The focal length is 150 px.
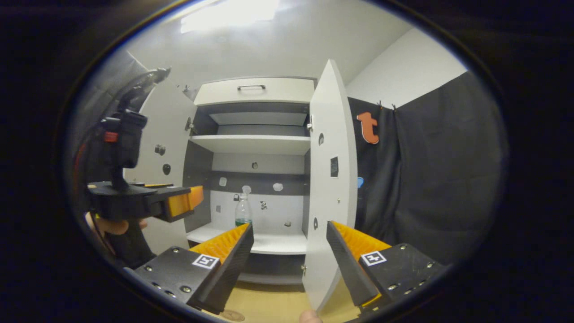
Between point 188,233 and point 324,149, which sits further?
point 188,233

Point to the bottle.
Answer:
[243, 210]

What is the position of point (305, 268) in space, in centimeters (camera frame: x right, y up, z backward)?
(6.9, -45.0, -41.2)

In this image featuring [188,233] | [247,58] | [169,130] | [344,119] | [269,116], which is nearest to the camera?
[344,119]

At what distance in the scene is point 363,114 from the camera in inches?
34.25

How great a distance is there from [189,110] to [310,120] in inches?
18.87

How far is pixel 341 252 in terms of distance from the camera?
0.303 ft

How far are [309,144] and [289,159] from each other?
9.06 inches

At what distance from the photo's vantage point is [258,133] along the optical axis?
0.761m

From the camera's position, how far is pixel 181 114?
15.35 inches

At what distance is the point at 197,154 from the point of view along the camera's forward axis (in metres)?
0.561

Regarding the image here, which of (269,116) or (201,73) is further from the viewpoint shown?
(201,73)

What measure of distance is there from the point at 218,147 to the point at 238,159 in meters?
0.142

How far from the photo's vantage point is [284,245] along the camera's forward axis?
0.483m

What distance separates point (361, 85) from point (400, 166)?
4.739 ft

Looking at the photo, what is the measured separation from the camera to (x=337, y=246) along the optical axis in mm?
102

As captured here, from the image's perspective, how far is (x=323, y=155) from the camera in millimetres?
349

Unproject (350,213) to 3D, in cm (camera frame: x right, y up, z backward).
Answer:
(10.2, -8.9, -20.5)
